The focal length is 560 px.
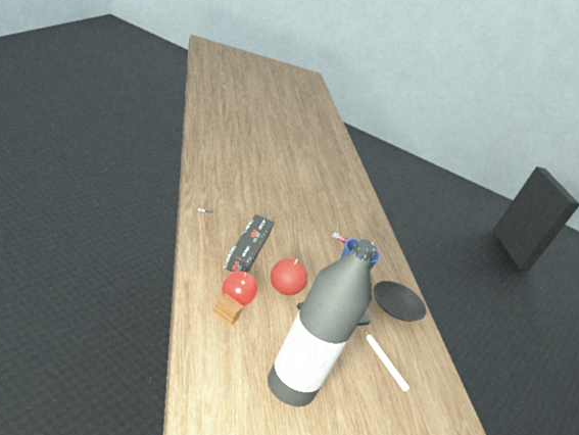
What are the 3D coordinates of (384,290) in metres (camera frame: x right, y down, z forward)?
(0.213, 0.165, 1.261)

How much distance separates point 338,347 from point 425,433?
26.6 centimetres

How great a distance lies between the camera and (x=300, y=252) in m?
1.288

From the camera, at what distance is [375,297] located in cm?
120.3

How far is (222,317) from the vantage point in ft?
3.335

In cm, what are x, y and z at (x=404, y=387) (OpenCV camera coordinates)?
(21.3, 31.4, 102.6)

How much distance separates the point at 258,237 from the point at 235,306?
23.7 centimetres

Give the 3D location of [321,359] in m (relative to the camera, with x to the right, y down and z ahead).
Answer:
(0.049, 0.219, 0.850)

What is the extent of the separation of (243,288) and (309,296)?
0.745 ft

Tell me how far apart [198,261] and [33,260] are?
136.7 centimetres

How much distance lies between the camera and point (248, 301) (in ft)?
3.413

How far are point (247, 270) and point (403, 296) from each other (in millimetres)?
377

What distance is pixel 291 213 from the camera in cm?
141.7

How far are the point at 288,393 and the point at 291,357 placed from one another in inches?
2.79

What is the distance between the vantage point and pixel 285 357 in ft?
2.892

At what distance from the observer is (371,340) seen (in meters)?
1.102

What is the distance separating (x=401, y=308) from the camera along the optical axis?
123.7 centimetres

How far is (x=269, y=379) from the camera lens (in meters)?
0.928
